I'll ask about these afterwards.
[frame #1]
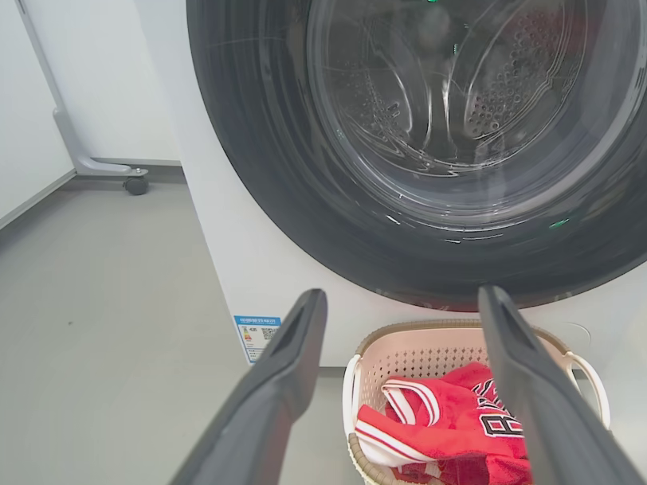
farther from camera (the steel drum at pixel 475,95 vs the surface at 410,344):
the surface at 410,344
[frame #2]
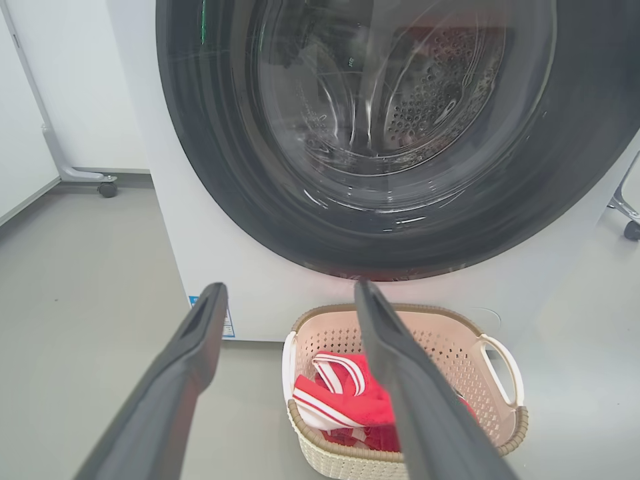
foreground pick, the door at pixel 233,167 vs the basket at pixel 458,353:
the door
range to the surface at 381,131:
40.9 cm
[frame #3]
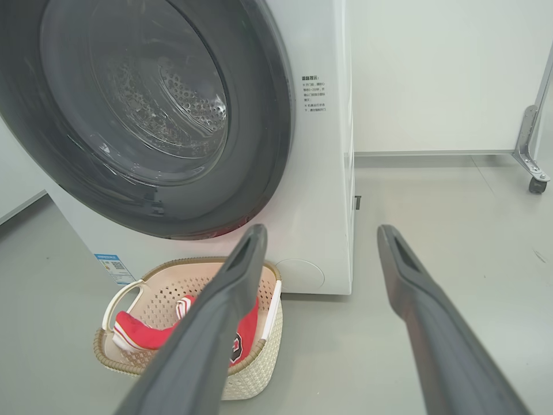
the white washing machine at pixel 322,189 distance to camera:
42.4 cm
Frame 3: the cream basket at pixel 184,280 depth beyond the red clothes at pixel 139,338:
15.0 cm
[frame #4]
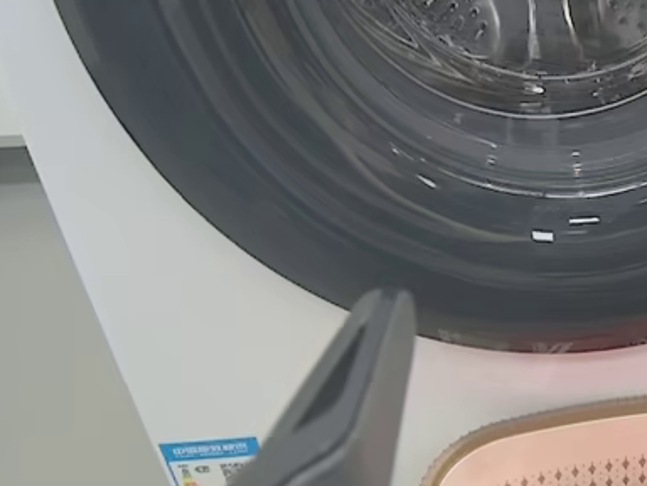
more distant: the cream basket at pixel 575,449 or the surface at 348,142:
the cream basket at pixel 575,449
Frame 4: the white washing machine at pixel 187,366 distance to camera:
55.5 cm
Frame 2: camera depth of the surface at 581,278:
81.1 cm
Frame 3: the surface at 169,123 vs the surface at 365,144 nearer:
the surface at 169,123
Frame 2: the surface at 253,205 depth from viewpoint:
38.9 cm
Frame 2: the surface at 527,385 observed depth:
56.5 cm
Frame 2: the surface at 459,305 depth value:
51.6 cm
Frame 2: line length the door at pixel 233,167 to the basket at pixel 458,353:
40.6 cm
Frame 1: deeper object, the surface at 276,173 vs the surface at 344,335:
the surface at 344,335
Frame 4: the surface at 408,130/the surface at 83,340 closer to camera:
the surface at 408,130
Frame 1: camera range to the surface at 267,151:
39.3 cm
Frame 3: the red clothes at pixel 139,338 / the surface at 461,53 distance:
98.7 cm
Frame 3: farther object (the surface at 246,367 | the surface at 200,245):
the surface at 200,245
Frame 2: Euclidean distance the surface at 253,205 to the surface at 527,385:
52.8 cm
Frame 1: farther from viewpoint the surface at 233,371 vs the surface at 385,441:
the surface at 233,371
